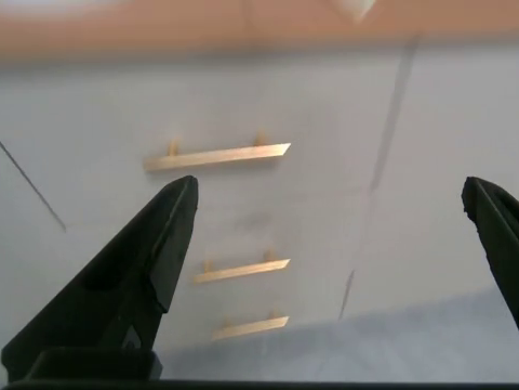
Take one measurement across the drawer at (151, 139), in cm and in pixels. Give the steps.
Physical size ~ 40.2 cm
Opposite edges: (7, 149), (384, 125)
Size in the image = sqrt((384 - 7)**2 + (149 - 125)**2) = 378 px
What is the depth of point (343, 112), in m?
0.406
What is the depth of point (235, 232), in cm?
51.5
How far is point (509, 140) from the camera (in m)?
0.509
